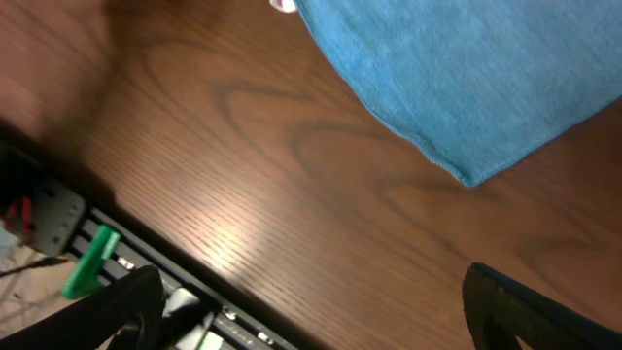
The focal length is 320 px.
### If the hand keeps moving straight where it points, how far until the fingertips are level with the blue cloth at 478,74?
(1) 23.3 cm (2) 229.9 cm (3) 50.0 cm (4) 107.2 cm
(1) 23.3 cm

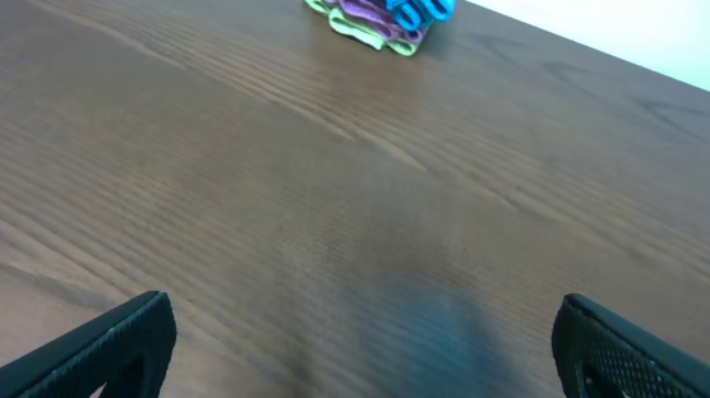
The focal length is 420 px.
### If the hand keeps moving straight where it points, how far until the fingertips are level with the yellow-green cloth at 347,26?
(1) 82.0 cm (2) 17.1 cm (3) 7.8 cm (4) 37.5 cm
(4) 37.5 cm

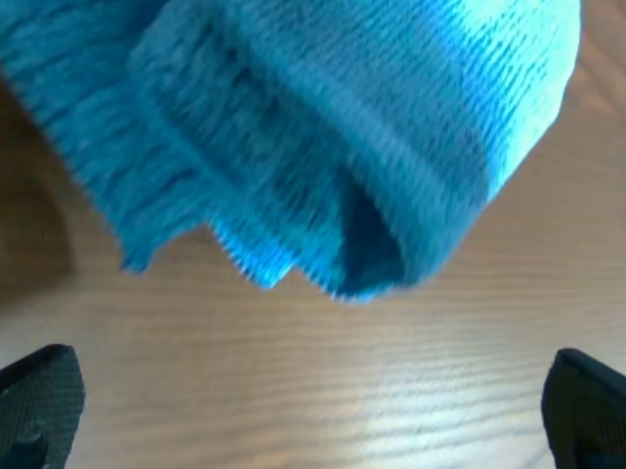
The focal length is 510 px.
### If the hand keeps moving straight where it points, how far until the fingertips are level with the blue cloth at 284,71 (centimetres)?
1.8 cm

